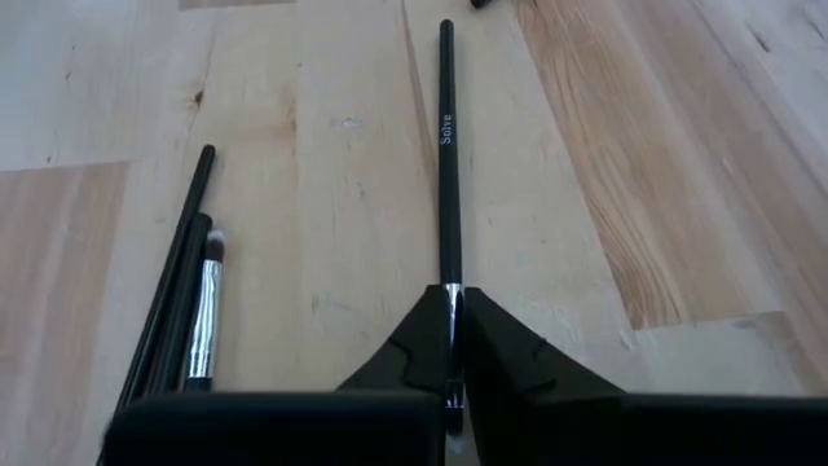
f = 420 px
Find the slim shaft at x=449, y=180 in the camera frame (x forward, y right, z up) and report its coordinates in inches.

(4.2, 0.4, 0.5)

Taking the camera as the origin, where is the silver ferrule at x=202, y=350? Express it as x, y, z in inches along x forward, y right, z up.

(3.5, -1.8, -1.0)

